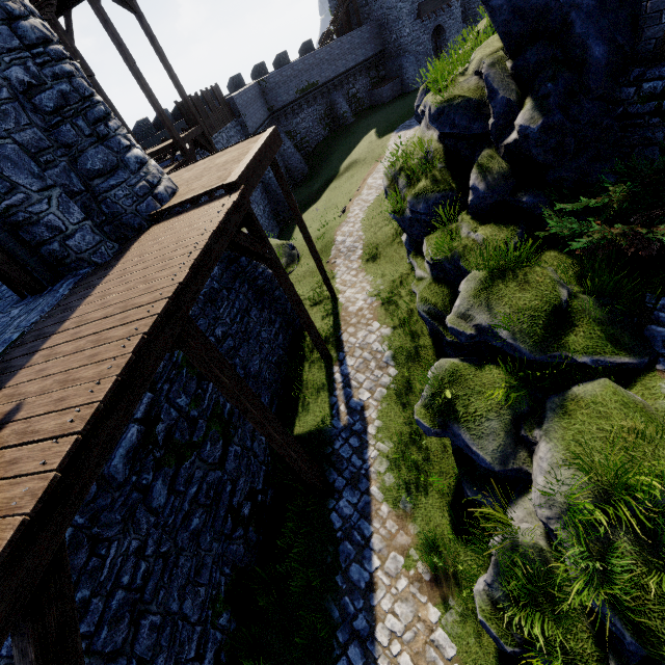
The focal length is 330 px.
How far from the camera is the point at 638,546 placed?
3830 mm

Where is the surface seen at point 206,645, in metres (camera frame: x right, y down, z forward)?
(-2.15, 5.34, 5.67)

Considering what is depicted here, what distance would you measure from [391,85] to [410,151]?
107ft

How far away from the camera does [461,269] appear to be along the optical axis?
297 inches

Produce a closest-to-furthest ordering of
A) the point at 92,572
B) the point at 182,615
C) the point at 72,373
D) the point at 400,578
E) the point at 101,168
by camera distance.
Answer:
the point at 72,373, the point at 92,572, the point at 182,615, the point at 400,578, the point at 101,168

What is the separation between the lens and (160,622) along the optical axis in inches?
203

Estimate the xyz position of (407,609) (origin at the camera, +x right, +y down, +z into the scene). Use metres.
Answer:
(1.31, 4.83, 5.80)

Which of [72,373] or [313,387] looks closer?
[72,373]

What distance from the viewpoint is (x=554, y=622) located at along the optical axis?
419 centimetres

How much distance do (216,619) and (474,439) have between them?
5628 mm

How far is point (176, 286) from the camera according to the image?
4418mm

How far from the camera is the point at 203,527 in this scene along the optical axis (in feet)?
21.0

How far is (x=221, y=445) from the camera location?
293 inches

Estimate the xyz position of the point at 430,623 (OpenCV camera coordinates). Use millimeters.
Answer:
(1639, 4866, 5551)

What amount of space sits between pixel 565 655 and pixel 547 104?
8.68 meters

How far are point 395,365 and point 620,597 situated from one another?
6346mm

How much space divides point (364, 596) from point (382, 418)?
147 inches

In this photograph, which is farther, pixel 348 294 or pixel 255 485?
pixel 348 294

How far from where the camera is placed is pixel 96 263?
21.9 feet

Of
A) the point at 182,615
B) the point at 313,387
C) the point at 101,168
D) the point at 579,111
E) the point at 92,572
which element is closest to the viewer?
the point at 92,572

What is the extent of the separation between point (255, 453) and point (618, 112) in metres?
10.7

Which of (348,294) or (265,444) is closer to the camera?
(265,444)

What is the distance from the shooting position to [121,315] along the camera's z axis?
4.38m
